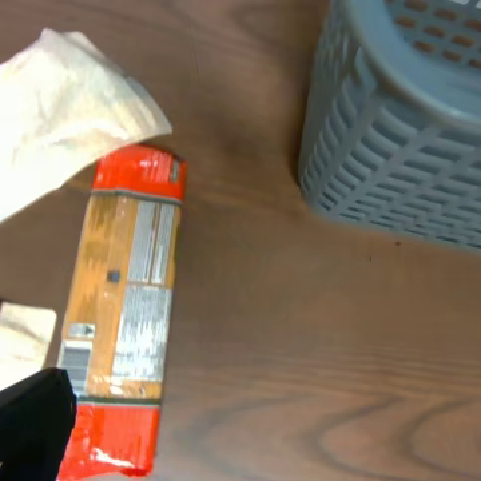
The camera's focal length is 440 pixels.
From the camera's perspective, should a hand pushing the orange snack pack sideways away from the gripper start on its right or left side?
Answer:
right
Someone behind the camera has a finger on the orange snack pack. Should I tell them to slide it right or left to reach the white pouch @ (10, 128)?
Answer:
left
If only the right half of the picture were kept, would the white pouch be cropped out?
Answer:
yes
